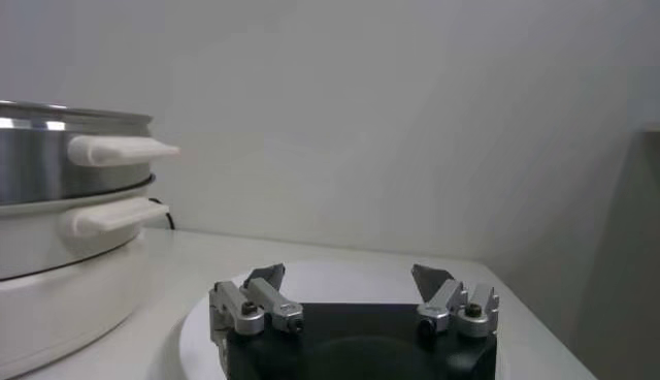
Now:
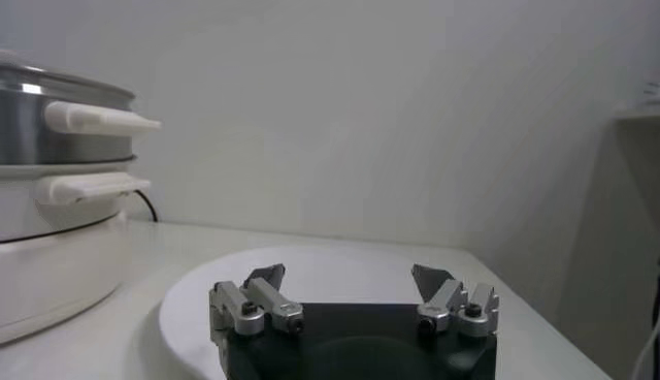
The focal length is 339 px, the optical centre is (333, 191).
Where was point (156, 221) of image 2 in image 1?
[173, 229]
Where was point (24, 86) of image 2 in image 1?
[48, 124]
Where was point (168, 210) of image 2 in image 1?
[185, 217]
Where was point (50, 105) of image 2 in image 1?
[72, 141]
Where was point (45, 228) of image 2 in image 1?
[68, 259]
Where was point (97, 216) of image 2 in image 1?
[118, 241]
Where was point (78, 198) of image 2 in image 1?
[101, 231]
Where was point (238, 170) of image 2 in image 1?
[253, 180]
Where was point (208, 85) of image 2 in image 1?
[224, 95]
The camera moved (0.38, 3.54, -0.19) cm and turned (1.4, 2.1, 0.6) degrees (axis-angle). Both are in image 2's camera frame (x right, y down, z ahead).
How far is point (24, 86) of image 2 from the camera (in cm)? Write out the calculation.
Match in image 1: (48, 124)
Lens distortion: small
Without the rotation = (48, 124) rotated by (-1.4, -2.1, -0.6) degrees = (27, 134)
Parallax in y = 134 - 86 = 48 px
Pixels from centre = 134 - 191 = -57 px
Depth = (focal length * move down - pixels from centre * move ahead) / parallax = (339 * 3.54 - (-57) * (-0.19)) / 48 = (1200.06 - 10.83) / 48 = 1189.23 / 48 = 24.8 cm
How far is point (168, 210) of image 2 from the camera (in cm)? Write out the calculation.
Match in image 1: (185, 217)
Lens distortion: small
Without the rotation = (185, 217) rotated by (-1.4, -2.1, -0.6) degrees = (170, 228)
Parallax in y = 228 - 210 = 18 px
Pixels from centre = 228 - 191 = 37 px
Depth = (focal length * move down - pixels from centre * move ahead) / parallax = (339 * 3.54 - 37 * (-0.19)) / 18 = (1200.06 - (-7.03)) / 18 = 1207.09 / 18 = 67.1 cm
